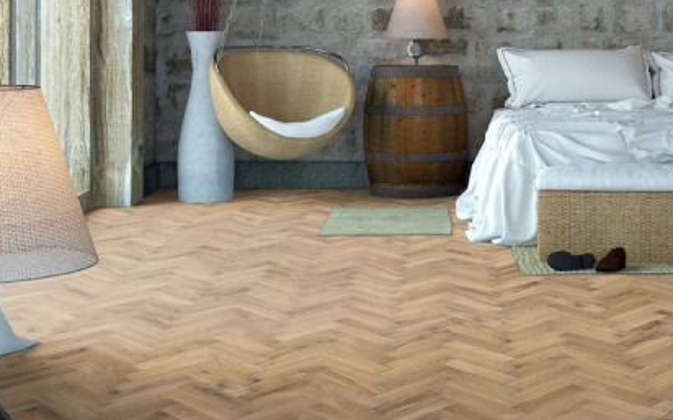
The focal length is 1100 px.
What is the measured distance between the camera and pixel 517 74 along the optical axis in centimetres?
628

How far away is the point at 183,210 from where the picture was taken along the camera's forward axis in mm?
5981

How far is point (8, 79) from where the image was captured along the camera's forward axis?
4764mm

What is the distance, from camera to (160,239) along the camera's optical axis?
508 cm

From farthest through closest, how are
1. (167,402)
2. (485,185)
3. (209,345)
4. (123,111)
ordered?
1. (123,111)
2. (485,185)
3. (209,345)
4. (167,402)

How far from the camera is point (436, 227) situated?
17.5 feet

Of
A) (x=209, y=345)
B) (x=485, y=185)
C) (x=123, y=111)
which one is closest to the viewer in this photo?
(x=209, y=345)

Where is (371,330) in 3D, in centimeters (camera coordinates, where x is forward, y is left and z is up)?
(343, -11, -37)

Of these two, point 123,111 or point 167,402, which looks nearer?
point 167,402

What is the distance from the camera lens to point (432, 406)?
2.70 metres

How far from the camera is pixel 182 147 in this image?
6.24 meters

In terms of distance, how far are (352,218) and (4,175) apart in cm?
399

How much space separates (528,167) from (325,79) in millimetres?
1975

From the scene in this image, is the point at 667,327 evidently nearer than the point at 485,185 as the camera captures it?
Yes

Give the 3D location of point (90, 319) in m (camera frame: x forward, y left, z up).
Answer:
(3.61, 0.79, -0.35)

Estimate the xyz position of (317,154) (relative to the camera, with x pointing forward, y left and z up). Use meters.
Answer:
(6.95, 0.12, 0.35)

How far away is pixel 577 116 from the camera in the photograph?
5.25 metres

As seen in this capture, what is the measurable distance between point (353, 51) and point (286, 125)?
3.69 ft

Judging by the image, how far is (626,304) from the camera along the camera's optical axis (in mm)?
3723

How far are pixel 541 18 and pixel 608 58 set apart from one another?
0.72 meters

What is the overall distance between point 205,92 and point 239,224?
0.99 m

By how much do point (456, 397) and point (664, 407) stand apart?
0.50 meters

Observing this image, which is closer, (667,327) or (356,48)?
(667,327)
